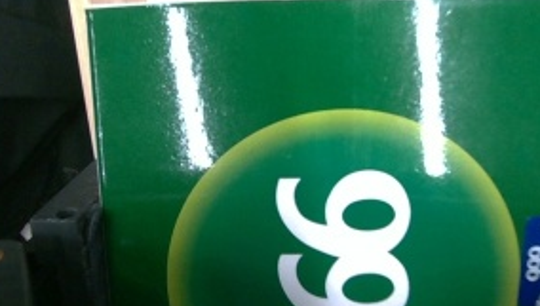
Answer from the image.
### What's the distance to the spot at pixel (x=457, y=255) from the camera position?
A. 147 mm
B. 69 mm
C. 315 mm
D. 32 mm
B

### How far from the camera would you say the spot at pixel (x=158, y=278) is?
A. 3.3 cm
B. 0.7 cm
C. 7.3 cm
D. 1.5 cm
C

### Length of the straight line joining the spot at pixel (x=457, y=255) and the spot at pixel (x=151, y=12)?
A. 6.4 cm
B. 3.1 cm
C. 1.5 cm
A

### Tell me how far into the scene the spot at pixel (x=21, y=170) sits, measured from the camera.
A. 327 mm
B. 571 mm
A

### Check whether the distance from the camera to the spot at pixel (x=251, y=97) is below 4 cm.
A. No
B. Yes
A

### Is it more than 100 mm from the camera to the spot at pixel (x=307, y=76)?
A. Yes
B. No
B

